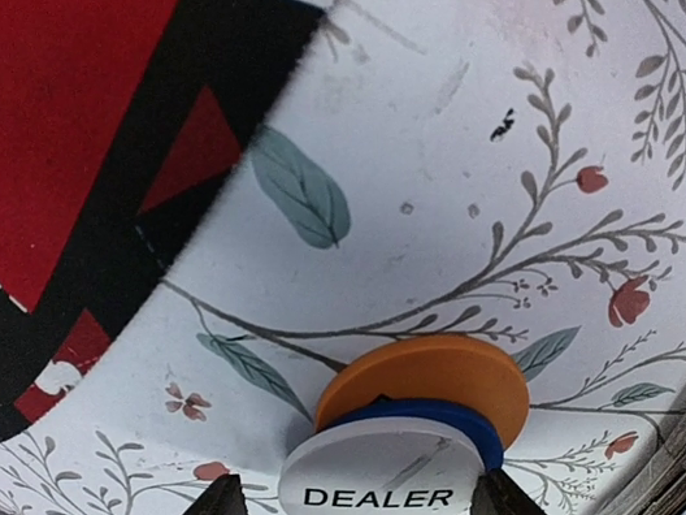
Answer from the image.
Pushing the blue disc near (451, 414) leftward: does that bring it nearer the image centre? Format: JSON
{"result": "yes"}
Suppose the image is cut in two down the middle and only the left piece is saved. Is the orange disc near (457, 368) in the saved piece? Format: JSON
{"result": "no"}
